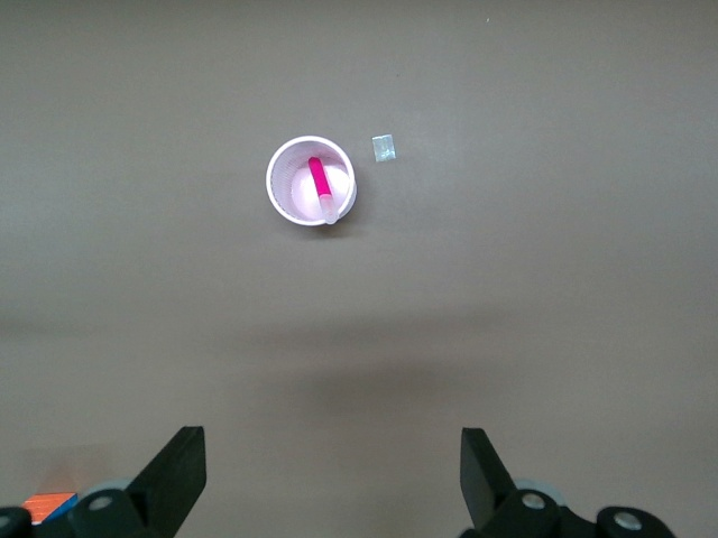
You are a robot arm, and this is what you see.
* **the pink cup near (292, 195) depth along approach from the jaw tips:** 364 millimeters
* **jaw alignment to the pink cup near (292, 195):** left 74 millimeters, then up 124 millimeters
